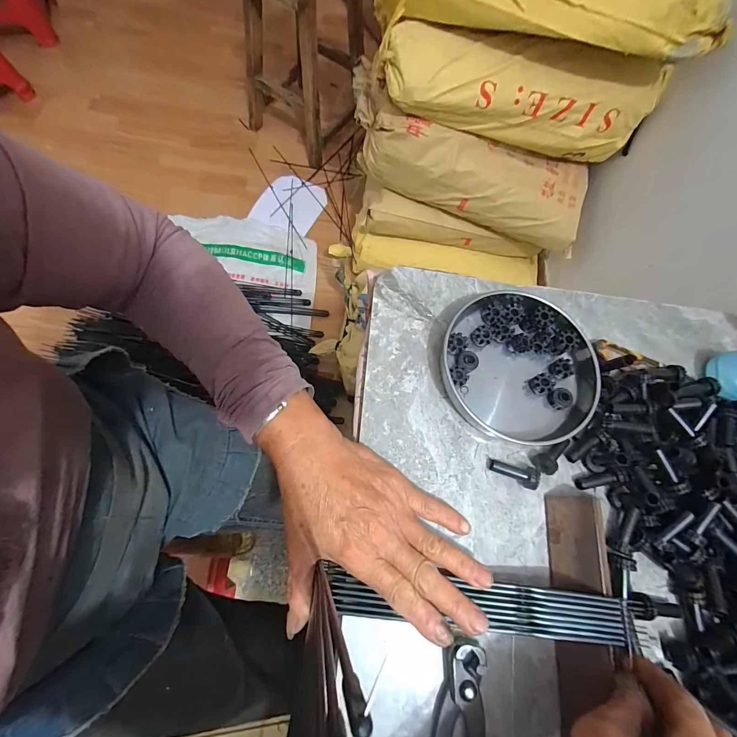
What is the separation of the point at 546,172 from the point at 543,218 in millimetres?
125

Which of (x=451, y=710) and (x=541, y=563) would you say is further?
(x=541, y=563)

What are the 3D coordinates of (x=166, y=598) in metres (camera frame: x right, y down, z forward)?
(-0.252, 0.286, 0.434)

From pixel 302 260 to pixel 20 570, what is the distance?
1.181m

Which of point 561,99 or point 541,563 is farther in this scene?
point 561,99

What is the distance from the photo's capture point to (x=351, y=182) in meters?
1.422

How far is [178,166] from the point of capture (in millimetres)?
1454

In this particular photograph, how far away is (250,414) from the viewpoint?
10.13 inches

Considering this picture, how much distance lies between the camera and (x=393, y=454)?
295mm

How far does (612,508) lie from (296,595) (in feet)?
0.885

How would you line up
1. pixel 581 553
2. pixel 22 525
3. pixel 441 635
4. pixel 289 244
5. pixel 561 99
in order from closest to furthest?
pixel 22 525
pixel 441 635
pixel 581 553
pixel 561 99
pixel 289 244

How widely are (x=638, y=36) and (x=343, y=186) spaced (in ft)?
3.266

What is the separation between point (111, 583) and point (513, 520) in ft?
1.247

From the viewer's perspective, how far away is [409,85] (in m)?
0.732

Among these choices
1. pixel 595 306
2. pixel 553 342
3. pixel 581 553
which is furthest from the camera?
pixel 595 306

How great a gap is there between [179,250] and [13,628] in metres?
0.251

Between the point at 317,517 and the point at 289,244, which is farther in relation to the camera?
the point at 289,244

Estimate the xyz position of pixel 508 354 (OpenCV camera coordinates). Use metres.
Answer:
(0.139, -0.014, 0.349)

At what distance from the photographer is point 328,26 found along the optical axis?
74.32 inches

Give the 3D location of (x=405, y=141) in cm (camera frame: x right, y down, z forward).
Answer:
(8.9, -55.5, 85.8)

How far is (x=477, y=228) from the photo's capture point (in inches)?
40.84

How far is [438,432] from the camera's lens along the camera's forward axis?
30.5 cm

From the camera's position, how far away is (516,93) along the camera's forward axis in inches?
29.87
